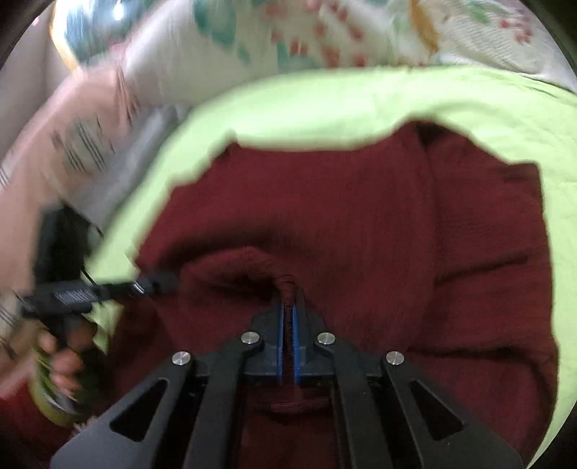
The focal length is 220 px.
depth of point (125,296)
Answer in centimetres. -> 12.6
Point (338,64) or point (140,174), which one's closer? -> point (338,64)
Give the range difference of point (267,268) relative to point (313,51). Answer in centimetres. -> -18.1
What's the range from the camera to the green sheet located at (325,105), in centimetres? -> 28.2
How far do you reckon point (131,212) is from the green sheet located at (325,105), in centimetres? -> 43.9
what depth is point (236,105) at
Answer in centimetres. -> 39.9
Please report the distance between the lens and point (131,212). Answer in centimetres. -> 40.0
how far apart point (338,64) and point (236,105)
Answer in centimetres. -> 22.6
